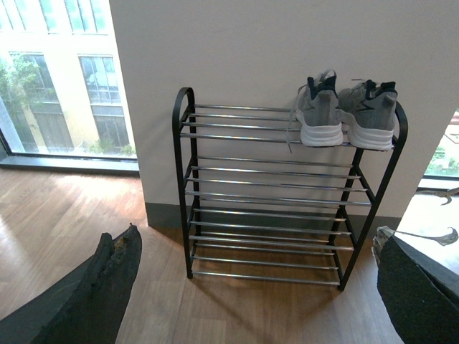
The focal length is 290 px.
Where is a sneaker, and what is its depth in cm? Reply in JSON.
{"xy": [368, 103], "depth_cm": 53.0}
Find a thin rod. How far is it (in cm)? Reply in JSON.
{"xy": [196, 257], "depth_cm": 91.5}
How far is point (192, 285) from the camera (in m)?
0.858
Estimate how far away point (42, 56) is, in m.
1.157
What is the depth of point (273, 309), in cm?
80.7
